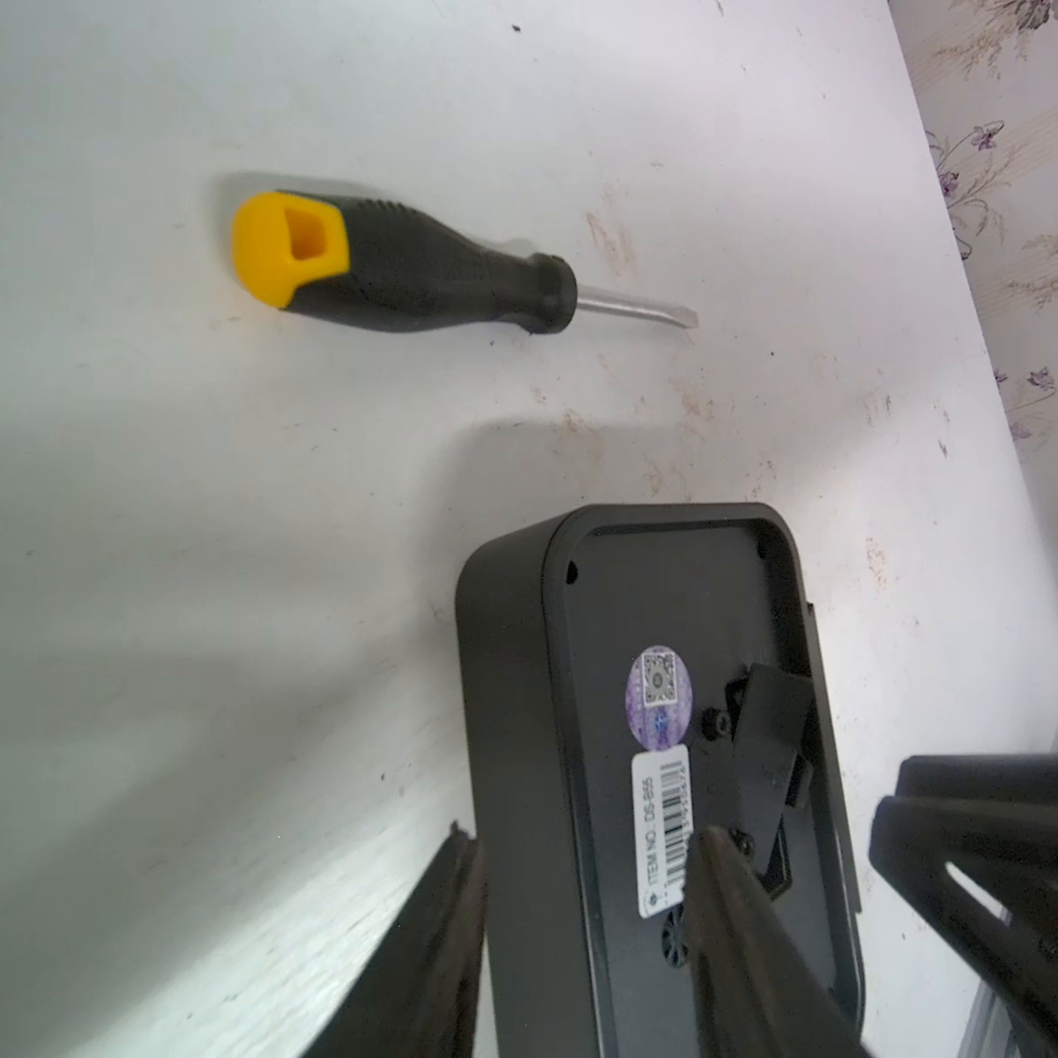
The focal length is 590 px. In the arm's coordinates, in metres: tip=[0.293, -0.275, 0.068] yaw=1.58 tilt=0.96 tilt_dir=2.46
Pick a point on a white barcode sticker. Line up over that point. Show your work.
White barcode sticker: pixel (663, 813)
Where the gripper would land: (423, 797)
Error right in the picture ≈ 0.039 m
Error up in the picture ≈ -0.002 m
Picture right, in the arm's axes = (cos(yaw), sin(yaw)) = (cos(1.58), sin(1.58)) = (-0.009, 1.000)
Picture up, in the arm's axes = (-sin(yaw), cos(yaw)) = (-1.000, -0.009)
Move = error right × picture right + error up × picture up = 0.039 × (-0.009, 1.000) + (-0.002) × (-1.000, -0.009) = (0.002, 0.039) m
New position = tip + move = (0.293, -0.275) + (0.002, 0.039) = (0.295, -0.236) m
Distance to move = √(0.002² + 0.039²) = 0.039 m
Already lined up (within 0.02 m)? 0.039 ≥ 0.02, so no
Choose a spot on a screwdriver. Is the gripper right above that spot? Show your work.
Screwdriver: pixel (357, 262)
Where the gripper would land: (423, 797)
Error right in the picture ≈ -0.033 m
Error up in the picture ≈ 0.102 m
Picture right, in the arm's axes = (cos(yaw), sin(yaw)) = (cos(1.58), sin(1.58)) = (-0.009, 1.000)
Picture up, in the arm's axes = (-sin(yaw), cos(yaw)) = (-1.000, -0.009)
Move = error right × picture right + error up × picture up = -0.033 × (-0.009, 1.000) + 0.102 × (-1.000, -0.009) = (-0.102, -0.034) m
New position = tip + move = (0.293, -0.275) + (-0.102, -0.034) = (0.191, -0.309) m
Distance to move = √((-0.102)² + (-0.034)²) = 0.108 m
Lined up (within 0.02 m)? 0.108 ≥ 0.02, so no
